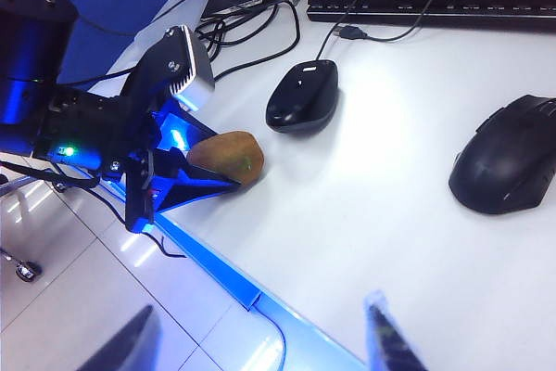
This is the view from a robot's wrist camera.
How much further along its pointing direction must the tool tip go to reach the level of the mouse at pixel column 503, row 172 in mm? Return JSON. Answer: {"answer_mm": 190}
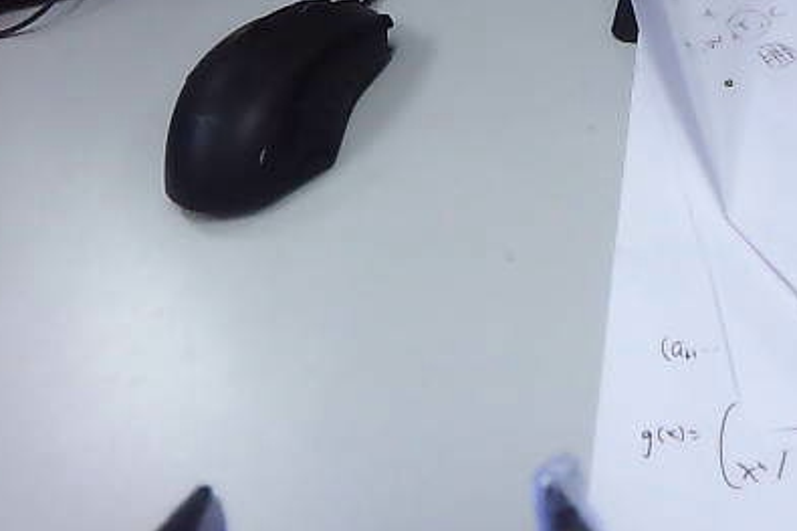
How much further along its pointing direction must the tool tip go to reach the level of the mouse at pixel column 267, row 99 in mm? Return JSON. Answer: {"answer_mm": 229}
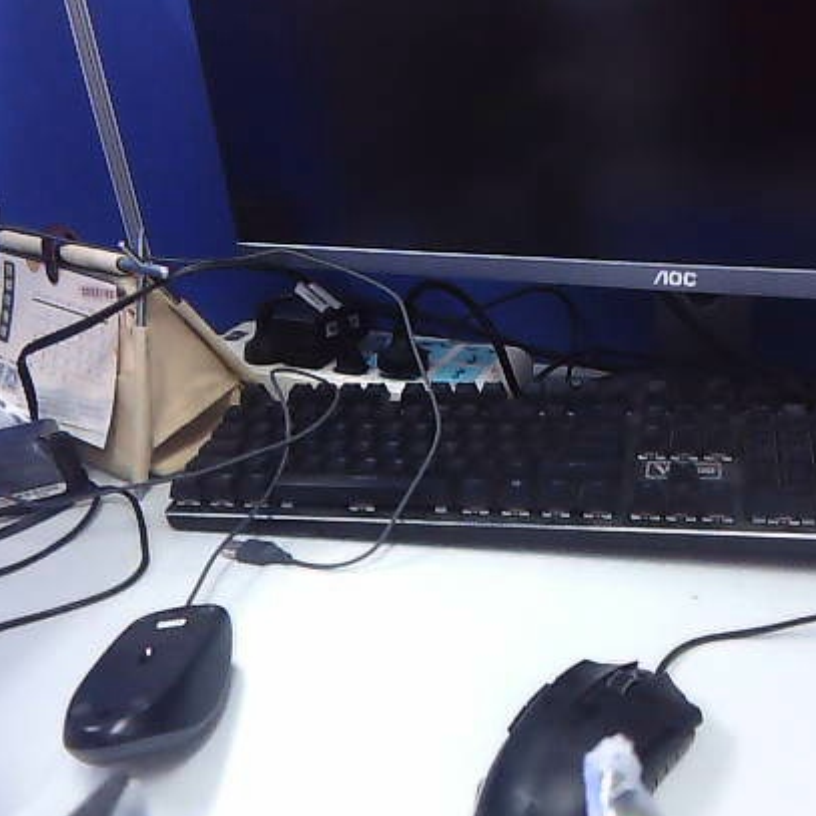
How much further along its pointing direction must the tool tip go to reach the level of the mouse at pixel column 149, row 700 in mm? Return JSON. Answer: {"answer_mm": 209}
